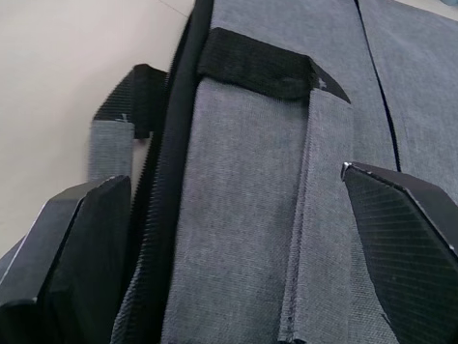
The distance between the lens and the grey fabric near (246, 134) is 13 centimetres.
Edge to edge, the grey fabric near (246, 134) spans 4 centimetres.
